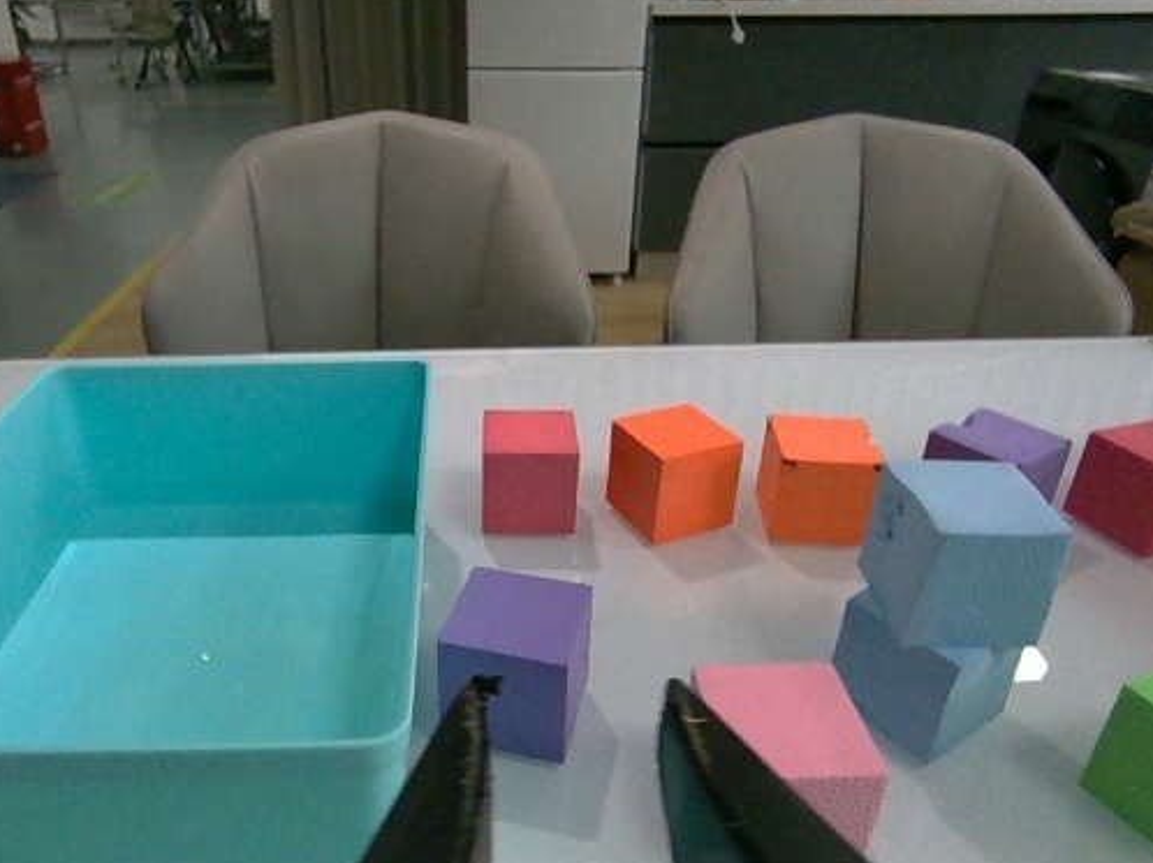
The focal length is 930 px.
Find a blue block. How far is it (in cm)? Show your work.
Position in the image: (961, 558)
Edge pixels: (860, 554), (1066, 554)
Span in pixels = 1066 − 860 = 206 px
Real span ≈ 8.4 cm
Distance = focal length × real span ÷ span in pixels = 930 × 8.4 ÷ 206 = 37.9 cm
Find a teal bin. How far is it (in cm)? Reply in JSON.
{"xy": [107, 686], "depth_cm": 46.9}
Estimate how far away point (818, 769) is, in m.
0.33
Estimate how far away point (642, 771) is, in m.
0.42
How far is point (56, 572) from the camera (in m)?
0.55
